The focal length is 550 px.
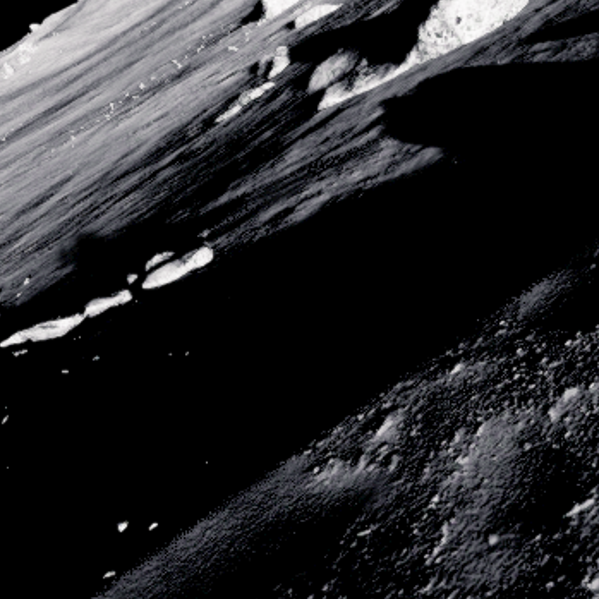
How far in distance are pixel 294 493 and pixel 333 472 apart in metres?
0.24

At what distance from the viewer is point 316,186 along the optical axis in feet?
33.3

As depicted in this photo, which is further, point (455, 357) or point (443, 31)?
point (443, 31)

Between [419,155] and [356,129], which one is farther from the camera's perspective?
[356,129]

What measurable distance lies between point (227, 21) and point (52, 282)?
140ft

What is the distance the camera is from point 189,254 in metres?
9.41

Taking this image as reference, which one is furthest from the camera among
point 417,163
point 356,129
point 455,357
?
point 356,129

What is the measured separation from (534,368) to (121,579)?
253cm

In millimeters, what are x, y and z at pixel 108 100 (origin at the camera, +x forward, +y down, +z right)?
(46303, -16644, -15380)

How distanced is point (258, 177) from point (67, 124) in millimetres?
38627

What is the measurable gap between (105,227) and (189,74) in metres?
23.1

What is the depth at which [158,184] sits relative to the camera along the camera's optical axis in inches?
797

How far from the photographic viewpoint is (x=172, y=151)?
2347 centimetres

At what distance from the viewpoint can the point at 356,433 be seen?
3318 millimetres

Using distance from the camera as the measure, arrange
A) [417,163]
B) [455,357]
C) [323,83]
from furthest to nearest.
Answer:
[323,83] > [417,163] > [455,357]

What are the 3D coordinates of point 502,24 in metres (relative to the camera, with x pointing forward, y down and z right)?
(12.74, -6.98, 5.13)

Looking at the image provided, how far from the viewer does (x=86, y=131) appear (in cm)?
3981

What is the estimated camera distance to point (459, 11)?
12.7 meters

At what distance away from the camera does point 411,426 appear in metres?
3.15

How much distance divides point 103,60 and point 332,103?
69456mm

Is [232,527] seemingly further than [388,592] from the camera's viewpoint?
Yes

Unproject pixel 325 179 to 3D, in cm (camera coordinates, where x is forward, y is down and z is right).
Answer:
(1026, -232, 53)

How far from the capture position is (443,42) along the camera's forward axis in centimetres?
1320
